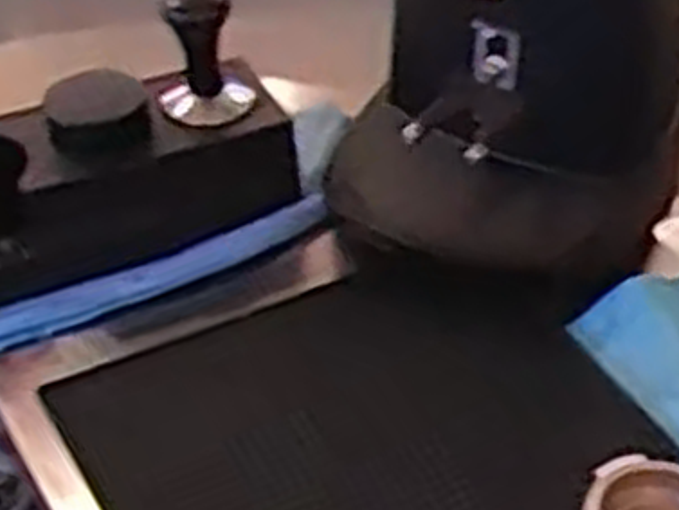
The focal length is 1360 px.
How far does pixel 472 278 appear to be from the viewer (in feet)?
2.90

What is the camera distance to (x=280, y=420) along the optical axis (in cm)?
85.8

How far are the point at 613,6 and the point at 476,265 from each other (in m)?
0.18

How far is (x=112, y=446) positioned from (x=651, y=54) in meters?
0.41

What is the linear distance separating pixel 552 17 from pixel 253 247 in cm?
24.7

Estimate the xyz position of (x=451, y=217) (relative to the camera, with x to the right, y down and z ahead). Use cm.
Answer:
(7.2, -2.4, 87.9)

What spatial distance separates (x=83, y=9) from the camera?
1251 millimetres

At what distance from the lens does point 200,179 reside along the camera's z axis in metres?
0.90

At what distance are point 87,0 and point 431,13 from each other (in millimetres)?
497

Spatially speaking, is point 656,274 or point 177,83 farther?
point 177,83

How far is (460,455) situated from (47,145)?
32.4cm

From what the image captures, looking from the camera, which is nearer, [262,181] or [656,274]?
[656,274]

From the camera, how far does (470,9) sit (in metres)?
0.83

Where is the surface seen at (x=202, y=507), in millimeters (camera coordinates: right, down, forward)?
(-84, 155, 837)

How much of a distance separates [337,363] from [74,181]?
0.644ft

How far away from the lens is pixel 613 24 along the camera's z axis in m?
0.85

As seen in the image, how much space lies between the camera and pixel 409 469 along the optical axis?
84.8 centimetres

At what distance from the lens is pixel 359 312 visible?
883mm

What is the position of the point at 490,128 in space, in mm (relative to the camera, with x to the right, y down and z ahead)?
(97, -81, 877)

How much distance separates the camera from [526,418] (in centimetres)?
85.0
